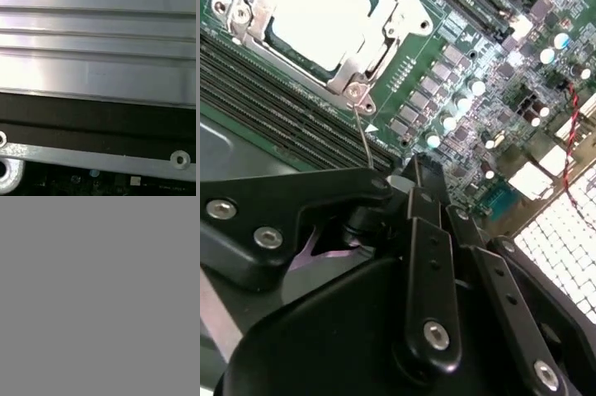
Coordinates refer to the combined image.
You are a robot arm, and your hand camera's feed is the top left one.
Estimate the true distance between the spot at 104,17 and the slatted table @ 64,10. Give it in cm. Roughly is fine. 4cm or so.
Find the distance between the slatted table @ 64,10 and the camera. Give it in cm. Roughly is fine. It's 25cm away.
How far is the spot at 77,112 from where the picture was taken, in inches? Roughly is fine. Roughly 3in.
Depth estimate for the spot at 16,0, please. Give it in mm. It's roughly 253mm from the lens.
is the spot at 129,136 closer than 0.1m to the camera Yes.
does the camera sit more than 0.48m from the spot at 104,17 No.
